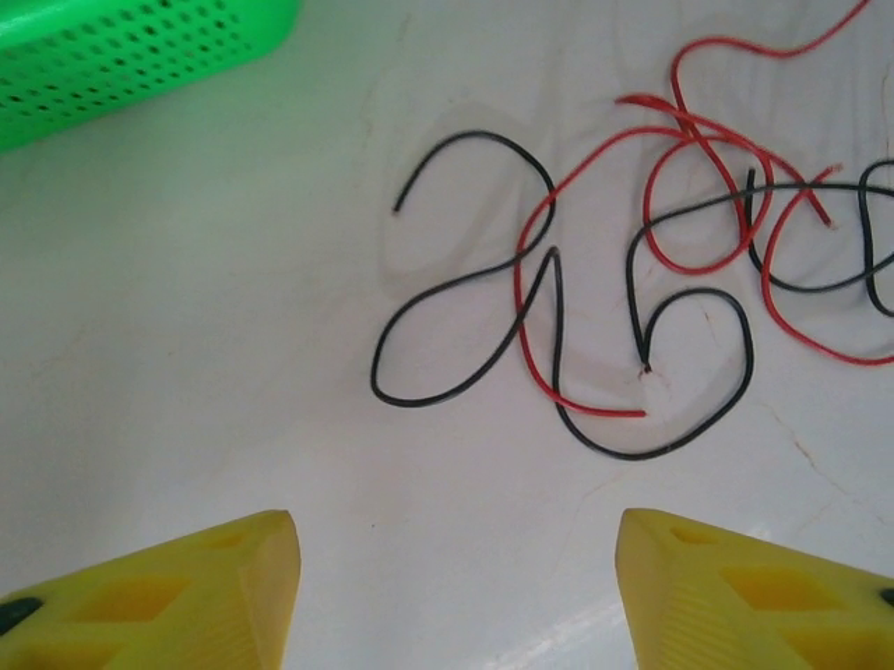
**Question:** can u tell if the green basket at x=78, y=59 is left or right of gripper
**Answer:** left

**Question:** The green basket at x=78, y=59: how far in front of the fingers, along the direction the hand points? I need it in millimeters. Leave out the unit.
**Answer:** 166

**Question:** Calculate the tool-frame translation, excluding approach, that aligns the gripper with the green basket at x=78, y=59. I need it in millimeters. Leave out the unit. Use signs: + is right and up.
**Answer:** [-146, 77]

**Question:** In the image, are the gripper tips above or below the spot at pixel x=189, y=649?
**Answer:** above

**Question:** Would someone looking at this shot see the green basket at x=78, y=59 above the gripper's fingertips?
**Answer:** yes

